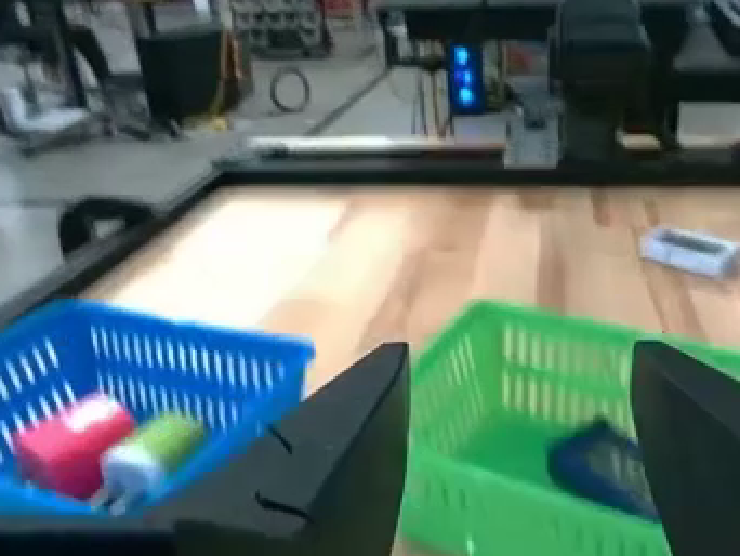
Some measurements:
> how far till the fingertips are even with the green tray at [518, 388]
19.7 cm.
